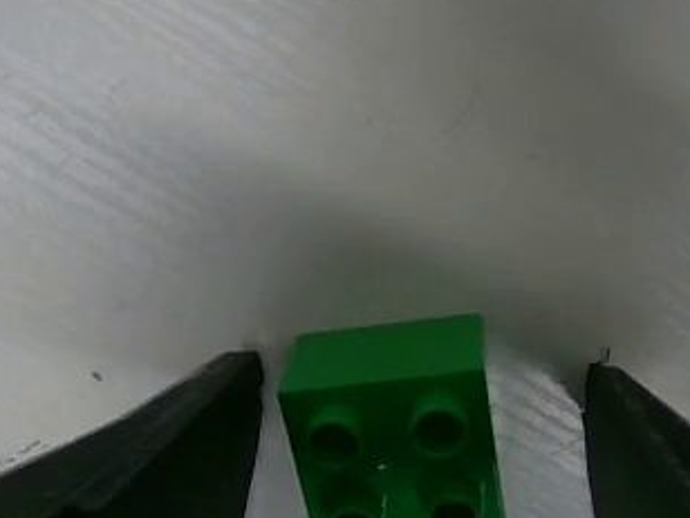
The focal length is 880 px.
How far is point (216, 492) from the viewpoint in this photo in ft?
0.410

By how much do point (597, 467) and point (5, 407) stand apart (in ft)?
0.339

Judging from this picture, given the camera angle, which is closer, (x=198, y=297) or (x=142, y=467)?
(x=142, y=467)

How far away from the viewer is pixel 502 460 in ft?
0.511

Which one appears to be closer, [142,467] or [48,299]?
[142,467]

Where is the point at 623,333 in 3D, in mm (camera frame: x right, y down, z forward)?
(47, 12, 144)

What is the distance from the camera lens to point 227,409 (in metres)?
0.130

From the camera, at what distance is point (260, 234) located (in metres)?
0.145

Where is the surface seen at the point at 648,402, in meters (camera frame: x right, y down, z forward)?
(0.041, 0.020, 0.116)

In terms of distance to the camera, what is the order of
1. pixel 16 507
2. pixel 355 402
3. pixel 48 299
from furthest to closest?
pixel 48 299 → pixel 355 402 → pixel 16 507

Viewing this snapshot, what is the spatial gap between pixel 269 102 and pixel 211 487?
0.057 metres

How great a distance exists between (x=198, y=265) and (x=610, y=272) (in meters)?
0.067

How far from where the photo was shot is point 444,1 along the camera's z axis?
12.8 cm

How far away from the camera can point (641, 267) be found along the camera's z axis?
0.139 metres

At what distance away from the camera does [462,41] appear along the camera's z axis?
13.0 centimetres

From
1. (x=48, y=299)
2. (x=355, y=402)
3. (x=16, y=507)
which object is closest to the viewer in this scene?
(x=16, y=507)

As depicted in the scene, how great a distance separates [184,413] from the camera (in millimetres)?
116

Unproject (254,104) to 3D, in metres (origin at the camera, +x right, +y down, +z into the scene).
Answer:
(-0.013, -0.023, 0.137)

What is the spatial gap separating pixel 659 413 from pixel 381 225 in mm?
53

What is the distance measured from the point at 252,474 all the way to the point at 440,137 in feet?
0.206

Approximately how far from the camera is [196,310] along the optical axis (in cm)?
15.1

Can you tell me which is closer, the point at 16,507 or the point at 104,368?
the point at 16,507

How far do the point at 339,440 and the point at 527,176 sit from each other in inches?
1.97
